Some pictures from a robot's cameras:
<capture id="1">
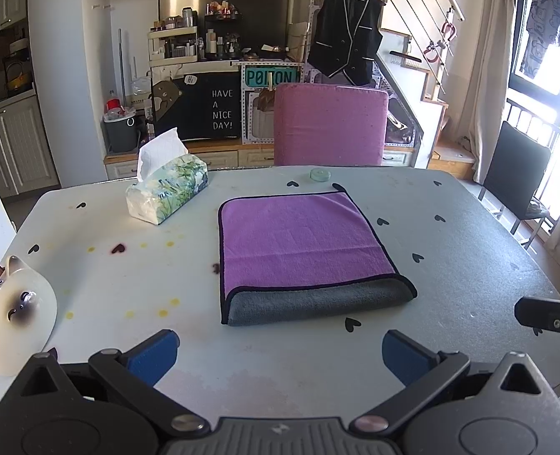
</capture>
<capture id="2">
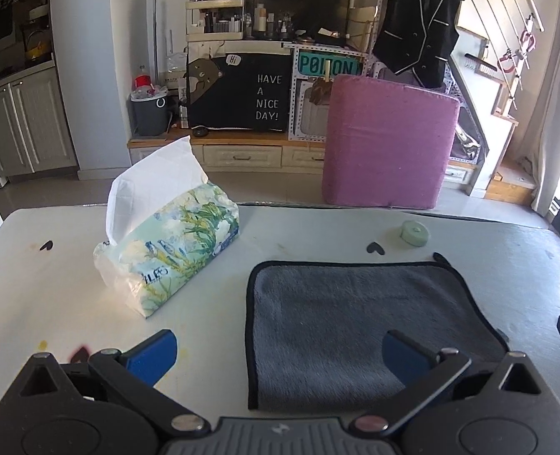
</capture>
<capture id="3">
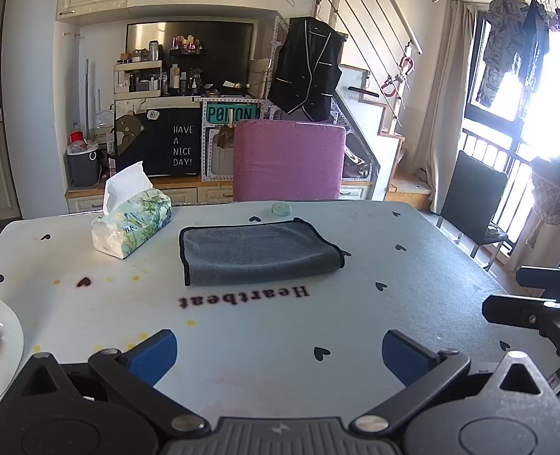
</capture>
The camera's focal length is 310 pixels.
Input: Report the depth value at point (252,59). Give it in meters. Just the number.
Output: 2.22
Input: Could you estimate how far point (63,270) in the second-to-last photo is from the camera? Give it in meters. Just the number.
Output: 0.36
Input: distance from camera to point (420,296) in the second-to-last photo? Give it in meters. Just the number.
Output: 0.36
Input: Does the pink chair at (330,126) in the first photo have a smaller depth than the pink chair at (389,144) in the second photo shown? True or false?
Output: false
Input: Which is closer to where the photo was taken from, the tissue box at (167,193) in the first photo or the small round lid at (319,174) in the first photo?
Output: tissue box
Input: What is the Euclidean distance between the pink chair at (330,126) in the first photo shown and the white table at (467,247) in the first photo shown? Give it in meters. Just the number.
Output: 1.47
